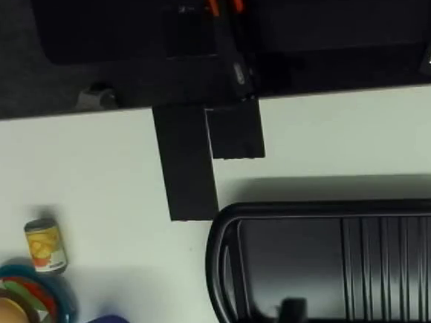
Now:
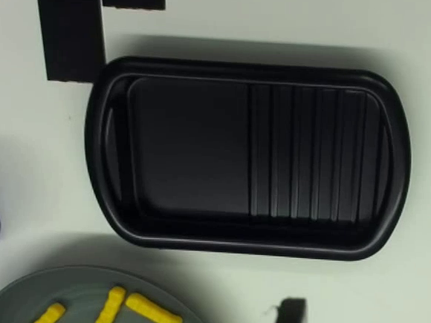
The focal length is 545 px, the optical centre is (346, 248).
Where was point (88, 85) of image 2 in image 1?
[205, 223]
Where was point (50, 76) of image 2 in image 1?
[173, 218]
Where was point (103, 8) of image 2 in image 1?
[214, 160]
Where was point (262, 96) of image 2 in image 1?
[353, 222]
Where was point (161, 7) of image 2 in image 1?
[262, 155]
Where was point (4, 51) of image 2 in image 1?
[136, 201]
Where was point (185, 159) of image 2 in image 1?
[288, 278]
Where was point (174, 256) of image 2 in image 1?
out of view
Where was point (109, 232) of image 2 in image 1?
out of view
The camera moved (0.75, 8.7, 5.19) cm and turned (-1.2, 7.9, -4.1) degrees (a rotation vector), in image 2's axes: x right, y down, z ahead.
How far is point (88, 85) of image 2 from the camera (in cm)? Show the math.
Same point in image 1: (205, 223)
Lens distortion: small
Without the rotation = (205, 223) rotated by (1.2, -7.9, 4.1) degrees = (124, 197)
Parallax in y = 197 - 85 = 112 px
Pixels from centre = 197 - 248 = -51 px
Depth = (focal length * move down - pixels from centre * move ahead) / parallax = (545 * 8.7 - (-51) * 5.19) / 112 = (4741.5 - (-264.69)) / 112 = 5006.19 / 112 = 44.7 cm
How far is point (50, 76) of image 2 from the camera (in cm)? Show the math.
Same point in image 1: (173, 218)
Lens distortion: small
Without the rotation = (173, 218) rotated by (1.2, -7.9, 4.1) degrees = (89, 189)
Parallax in y = 189 - 76 = 113 px
Pixels from centre = 189 - 248 = -59 px
Depth = (focal length * move down - pixels from centre * move ahead) / parallax = (545 * 8.7 - (-59) * 5.19) / 113 = (4741.5 - (-306.21)) / 113 = 5047.71 / 113 = 44.7 cm
